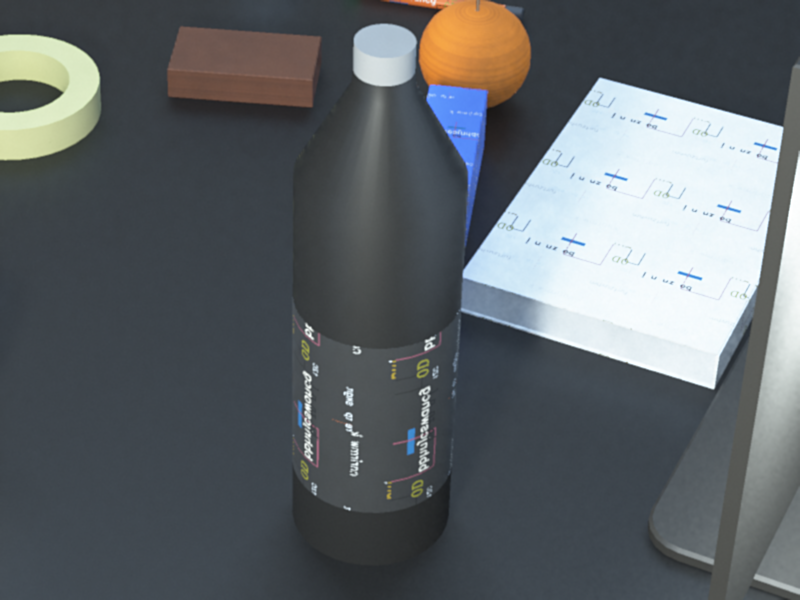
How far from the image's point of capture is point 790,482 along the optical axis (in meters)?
1.17

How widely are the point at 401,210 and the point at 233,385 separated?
29.3 cm

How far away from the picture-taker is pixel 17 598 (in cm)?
127.6

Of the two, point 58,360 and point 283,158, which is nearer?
point 58,360

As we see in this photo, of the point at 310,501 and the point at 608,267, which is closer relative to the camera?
the point at 310,501

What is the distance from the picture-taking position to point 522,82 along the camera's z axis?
1633 millimetres

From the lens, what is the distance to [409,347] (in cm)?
120.9

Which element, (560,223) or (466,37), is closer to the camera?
(560,223)

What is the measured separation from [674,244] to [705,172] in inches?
3.25

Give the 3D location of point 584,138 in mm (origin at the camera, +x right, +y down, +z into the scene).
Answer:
(122, -107, 1578)

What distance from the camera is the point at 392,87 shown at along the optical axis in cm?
114.1

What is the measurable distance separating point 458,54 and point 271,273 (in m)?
0.22

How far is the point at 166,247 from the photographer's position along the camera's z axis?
151.7 cm

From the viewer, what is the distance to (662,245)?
1.49 meters

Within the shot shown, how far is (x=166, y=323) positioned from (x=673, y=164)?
0.35m

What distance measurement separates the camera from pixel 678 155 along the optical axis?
1566mm

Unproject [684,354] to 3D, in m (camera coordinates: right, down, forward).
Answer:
(0.170, 0.033, 1.423)

